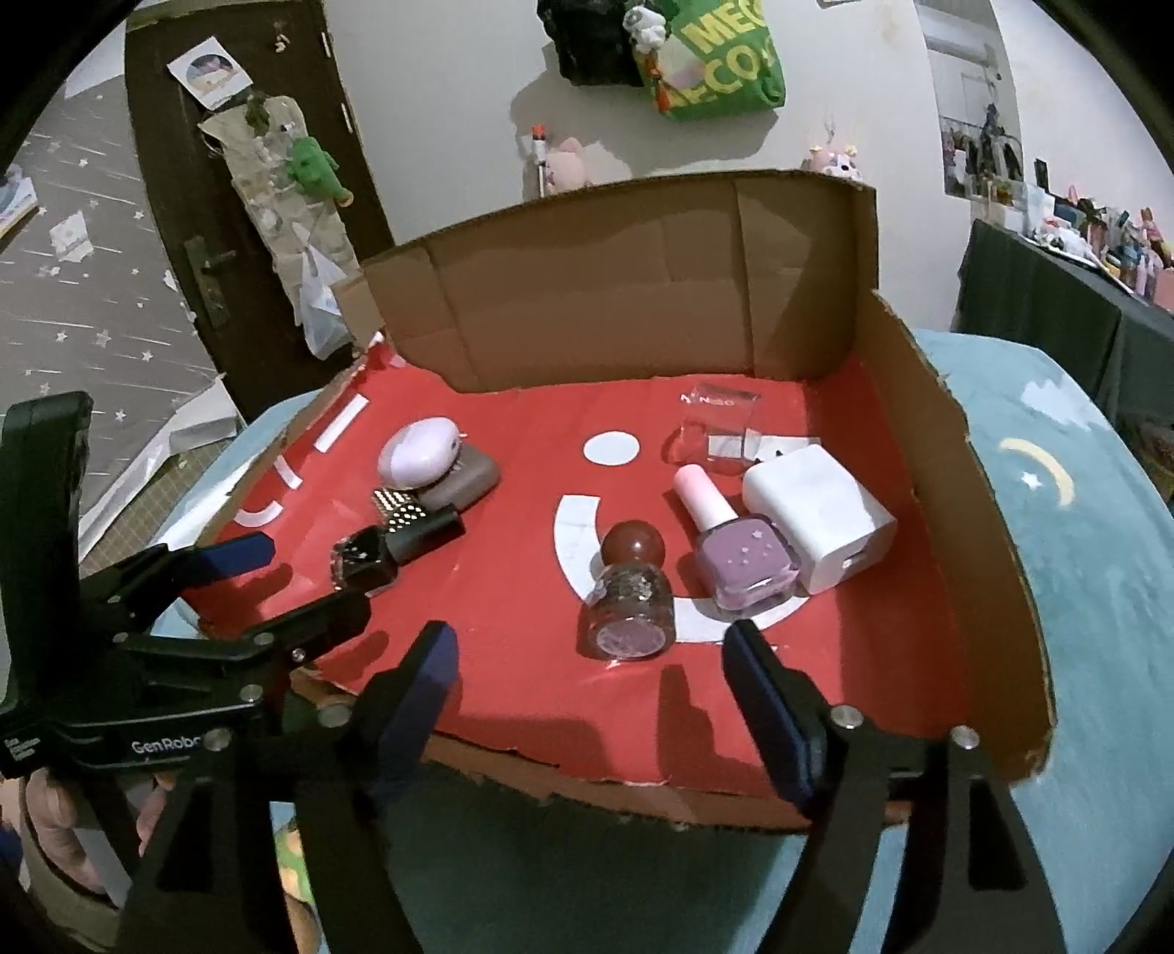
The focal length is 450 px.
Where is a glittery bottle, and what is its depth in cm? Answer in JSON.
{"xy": [629, 604], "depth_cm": 15.0}
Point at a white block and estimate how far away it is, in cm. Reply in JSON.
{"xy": [837, 528], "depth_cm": 15.1}
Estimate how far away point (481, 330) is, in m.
0.31
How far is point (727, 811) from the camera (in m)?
0.09
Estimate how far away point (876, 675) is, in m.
0.13
